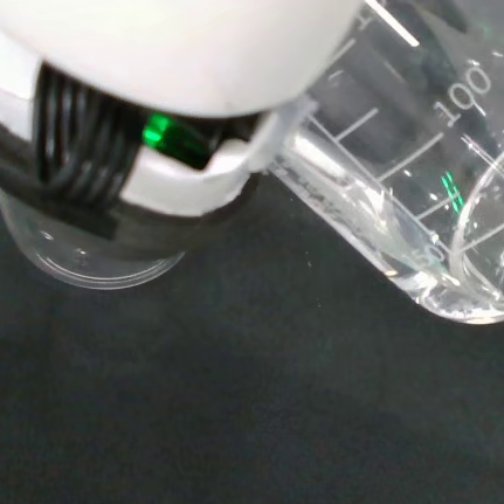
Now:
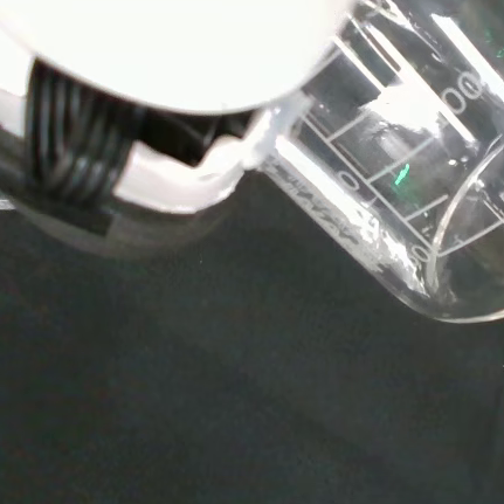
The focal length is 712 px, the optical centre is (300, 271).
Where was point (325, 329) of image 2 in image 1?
[469, 354]
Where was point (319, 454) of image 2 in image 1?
[490, 492]
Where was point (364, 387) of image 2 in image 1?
out of view
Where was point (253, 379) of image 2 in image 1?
[396, 417]
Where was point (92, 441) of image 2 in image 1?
[236, 499]
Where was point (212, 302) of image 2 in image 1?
[337, 344]
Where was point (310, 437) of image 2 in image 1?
[475, 474]
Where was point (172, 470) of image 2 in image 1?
out of view
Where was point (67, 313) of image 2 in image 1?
[194, 375]
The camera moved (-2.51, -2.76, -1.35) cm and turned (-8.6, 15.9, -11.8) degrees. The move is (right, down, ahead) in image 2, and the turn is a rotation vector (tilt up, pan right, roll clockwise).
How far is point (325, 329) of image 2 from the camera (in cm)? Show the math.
In image 1: (469, 354)
Lens distortion: small
With the camera's turn undone = (469, 354) rotated by (8.6, -15.9, 11.8) degrees = (260, 258)
Parallax in y = 258 - 329 = -71 px
Pixels from centre = 258 - 271 = -13 px
Depth = (focal length * move down - pixels from centre * move ahead) / parallax = (712 * (-2.76) - (-13) * (-1.35)) / (-71) = (-1965.12 - 17.55) / (-71) = -1982.67 / (-71) = 27.9 cm
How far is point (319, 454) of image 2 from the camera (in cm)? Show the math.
In image 1: (490, 492)
Lens distortion: small
With the camera's turn undone = (490, 492) rotated by (8.6, -15.9, 11.8) degrees = (251, 387)
Parallax in x = 251 - 319 = -68 px
Pixels from centre = 251 - 300 = -49 px
Depth = (focal length * move right - pixels from centre * move ahead) / parallax = (712 * (-2.51) - (-49) * (-1.35)) / (-68) = (-1787.12 - 66.15) / (-68) = -1853.27 / (-68) = 27.3 cm
